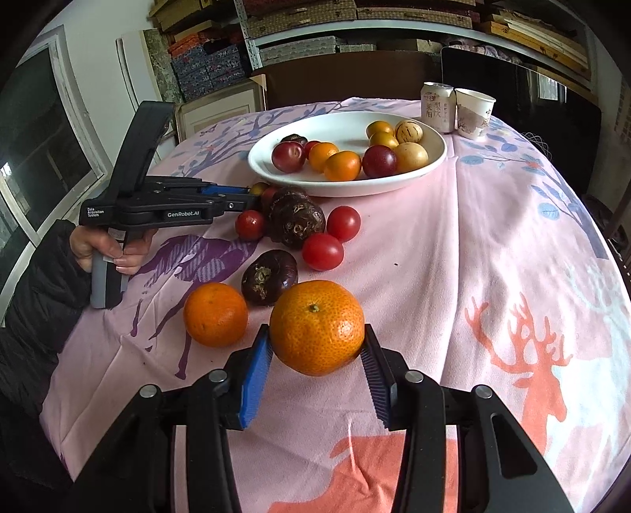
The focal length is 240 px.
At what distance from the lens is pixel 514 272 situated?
0.494ft

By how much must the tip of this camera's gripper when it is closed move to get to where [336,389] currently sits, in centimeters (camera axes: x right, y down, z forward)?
(1.0, 3.4, 0.0)

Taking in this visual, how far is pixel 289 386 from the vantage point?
0.136 meters

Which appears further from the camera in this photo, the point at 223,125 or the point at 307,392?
the point at 223,125

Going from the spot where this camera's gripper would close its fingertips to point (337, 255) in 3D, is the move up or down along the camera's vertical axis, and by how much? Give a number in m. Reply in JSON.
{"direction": "up", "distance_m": 0.047}

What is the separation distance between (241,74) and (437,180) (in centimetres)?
139.9

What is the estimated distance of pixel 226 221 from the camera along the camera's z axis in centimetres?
25.9

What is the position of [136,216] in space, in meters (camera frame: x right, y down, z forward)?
(-0.137, -0.040, 0.143)

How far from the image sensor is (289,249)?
212 millimetres

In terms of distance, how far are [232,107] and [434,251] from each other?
1.350 meters

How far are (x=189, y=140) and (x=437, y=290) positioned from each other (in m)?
0.724

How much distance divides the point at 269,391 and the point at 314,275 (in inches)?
3.67

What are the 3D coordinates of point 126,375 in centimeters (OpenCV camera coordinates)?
(-16.9, 9.4, 15.0)

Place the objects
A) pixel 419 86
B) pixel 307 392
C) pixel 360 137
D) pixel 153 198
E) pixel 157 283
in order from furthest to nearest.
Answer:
pixel 419 86 → pixel 360 137 → pixel 157 283 → pixel 153 198 → pixel 307 392

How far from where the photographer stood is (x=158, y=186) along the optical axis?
0.196 meters

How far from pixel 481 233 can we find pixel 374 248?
0.104m

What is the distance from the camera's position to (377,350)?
0.298 ft

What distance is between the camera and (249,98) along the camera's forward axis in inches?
39.78

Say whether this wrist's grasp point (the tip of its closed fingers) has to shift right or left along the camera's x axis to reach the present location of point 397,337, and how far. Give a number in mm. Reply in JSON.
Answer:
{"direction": "right", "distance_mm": 50}

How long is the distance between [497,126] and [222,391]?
1.953 ft

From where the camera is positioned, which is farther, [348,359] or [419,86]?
[419,86]

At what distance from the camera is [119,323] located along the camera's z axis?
190mm

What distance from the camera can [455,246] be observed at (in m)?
0.181

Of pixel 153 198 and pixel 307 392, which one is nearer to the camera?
pixel 307 392

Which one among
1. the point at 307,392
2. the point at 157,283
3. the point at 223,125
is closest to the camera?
the point at 307,392

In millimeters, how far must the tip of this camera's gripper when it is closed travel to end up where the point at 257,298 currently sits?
62

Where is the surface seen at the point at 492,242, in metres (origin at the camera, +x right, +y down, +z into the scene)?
(0.154, -0.023, 0.173)
